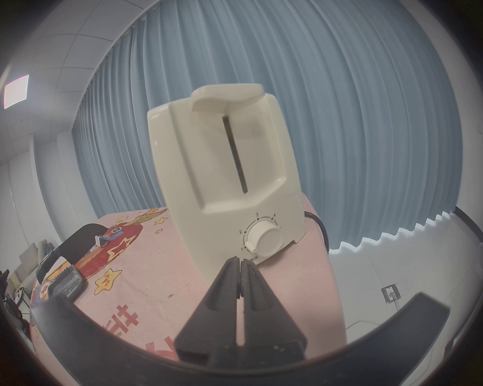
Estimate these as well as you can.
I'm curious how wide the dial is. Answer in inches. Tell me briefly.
1.2 inches, roughly.
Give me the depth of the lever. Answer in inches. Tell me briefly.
3.0 inches, roughly.
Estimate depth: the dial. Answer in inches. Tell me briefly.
Depth: 4.0 inches.
